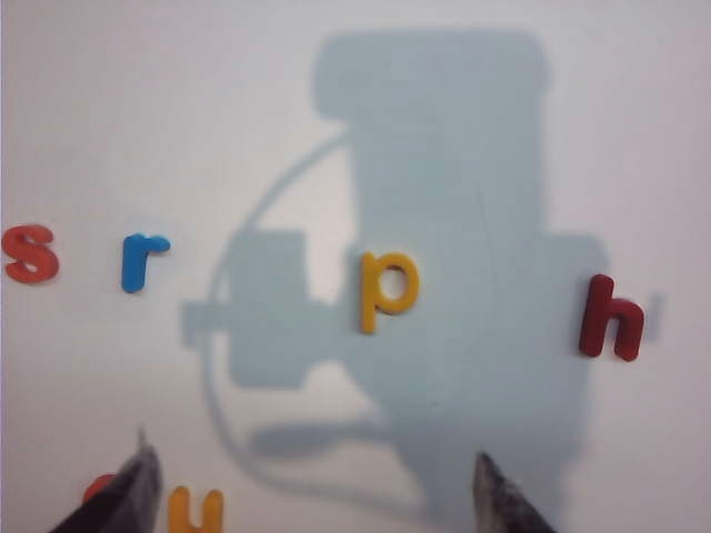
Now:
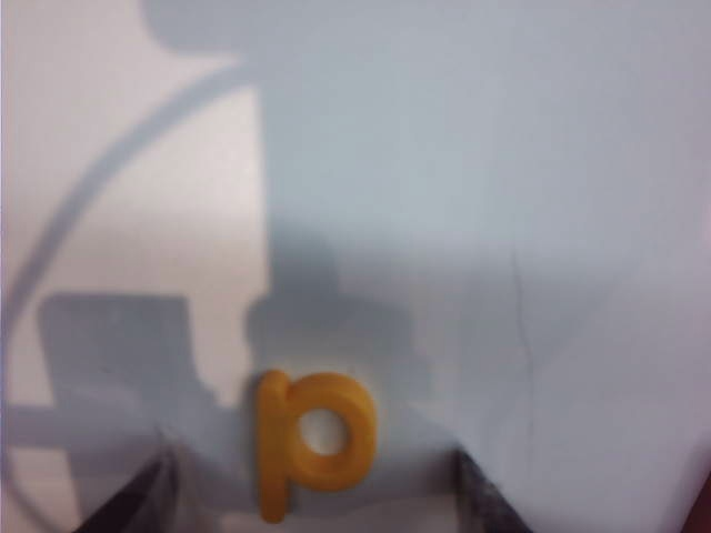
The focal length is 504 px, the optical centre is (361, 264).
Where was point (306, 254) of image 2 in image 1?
[383, 192]
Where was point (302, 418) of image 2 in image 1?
[382, 274]
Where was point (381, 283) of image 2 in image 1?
[418, 204]
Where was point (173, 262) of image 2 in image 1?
[324, 199]
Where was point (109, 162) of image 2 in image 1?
[299, 155]
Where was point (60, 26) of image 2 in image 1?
[285, 99]
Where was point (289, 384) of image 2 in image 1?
[375, 258]
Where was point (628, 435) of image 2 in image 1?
[540, 277]
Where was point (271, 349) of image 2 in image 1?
[367, 241]
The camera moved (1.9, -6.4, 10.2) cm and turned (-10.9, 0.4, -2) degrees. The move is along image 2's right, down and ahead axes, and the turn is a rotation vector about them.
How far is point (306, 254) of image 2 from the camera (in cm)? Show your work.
In image 1: (383, 192)
Lens distortion: small
With the camera's turn undone = (383, 192) rotated by (10.9, -0.4, 2) degrees = (385, 91)
Parallax in y = 91 − 254 = -163 px
Pixels from centre = 91 − 264 = -173 px
Depth = (focal length × move down − pixels from centre × move ahead) / parallax = (504 × (-6.4) − (-173) × 10.2) / (-163) = (-3225.6 − (-1764.6)) / (-163) = -1461 / (-163) = 9.0 cm
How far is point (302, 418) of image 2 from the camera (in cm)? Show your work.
In image 1: (382, 274)
Lens distortion: small
With the camera's turn undone = (382, 274) rotated by (10.9, -0.4, 2) degrees = (380, 178)
Parallax in y = 178 − 418 = -240 px
Pixels from centre = 178 − 264 = -86 px
Depth = (focal length × move down − pixels from centre × move ahead) / parallax = (504 × (-6.4) − (-86) × 10.2) / (-240) = (-3225.6 − (-877.2)) / (-240) = -2348.4 / (-240) = 9.8 cm
